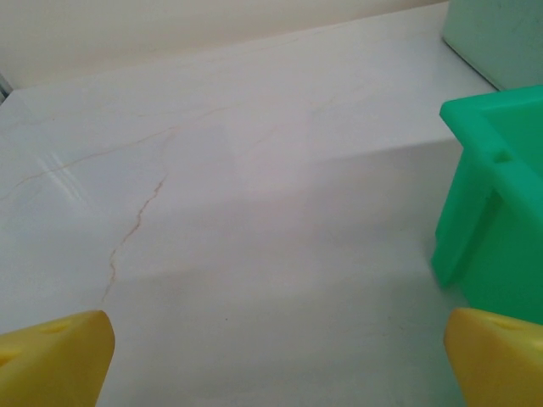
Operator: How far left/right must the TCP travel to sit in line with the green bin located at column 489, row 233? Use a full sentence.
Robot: Laterally, the green bin located at column 489, row 233 lies away from the gripper tips by 7.6 cm to the right.
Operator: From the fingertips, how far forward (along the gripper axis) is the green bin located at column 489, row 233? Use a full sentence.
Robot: The remaining forward travel before the fingers are even with the green bin located at column 489, row 233 is 3.4 cm.
